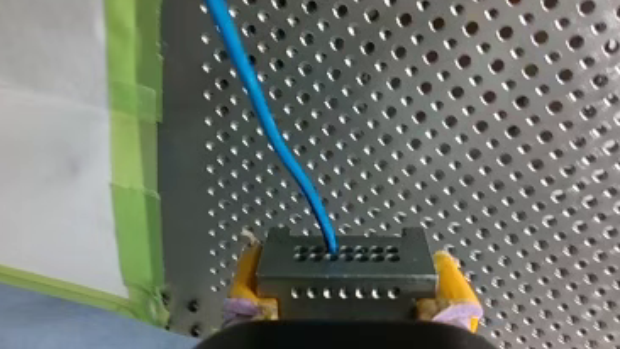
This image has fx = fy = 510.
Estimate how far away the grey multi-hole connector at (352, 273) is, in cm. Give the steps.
Physical size ≈ 4.2 cm
Edges: (258, 275), (434, 273)
Size in pixels = √((434 − 258)² + (275 − 273)²) = 176 px
Distance from the camera = focal length × physical size ÷ size in pixels = 510 × 4.2 ÷ 176 = 12.2 cm
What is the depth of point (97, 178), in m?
0.424
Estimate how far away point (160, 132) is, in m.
0.388
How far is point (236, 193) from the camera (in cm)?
40.0
